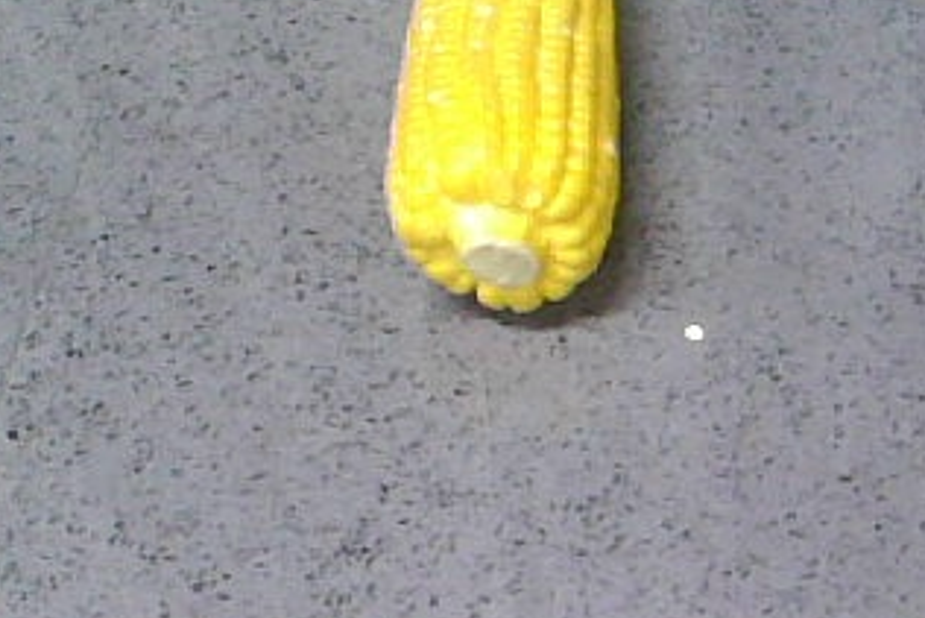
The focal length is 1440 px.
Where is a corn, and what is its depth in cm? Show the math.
Location: (502, 139)
Endpoints: (402, 65), (616, 65)
Span in pixels = 616 - 402 = 214 px
Real span ≈ 4.9 cm
Depth = focal length × real span / span in pixels = 1440 × 4.9 / 214 = 33.0 cm
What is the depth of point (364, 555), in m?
0.297
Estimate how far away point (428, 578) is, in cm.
29.4
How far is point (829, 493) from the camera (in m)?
0.305
